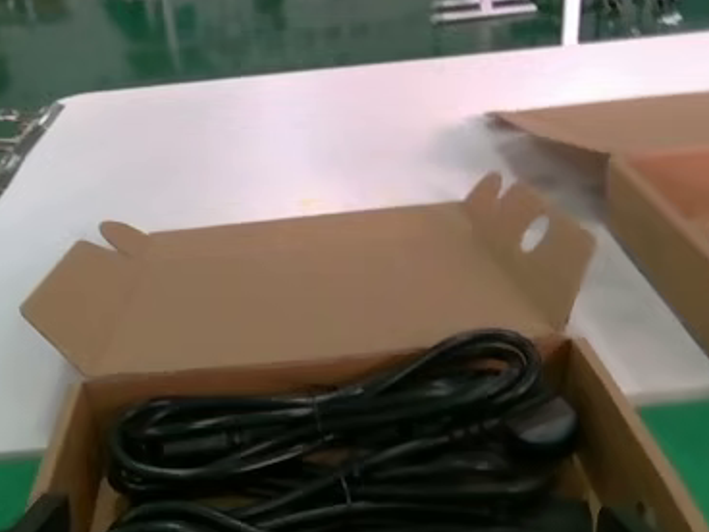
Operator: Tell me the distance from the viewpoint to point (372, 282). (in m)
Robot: Point (372, 282) sits 0.44 m from the camera.
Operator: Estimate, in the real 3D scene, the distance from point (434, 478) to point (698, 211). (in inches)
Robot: Between point (434, 478) and point (698, 211), the distance is 12 in.
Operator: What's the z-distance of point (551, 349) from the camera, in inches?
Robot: The distance from the camera to point (551, 349) is 14 in.
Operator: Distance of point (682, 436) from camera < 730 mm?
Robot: yep
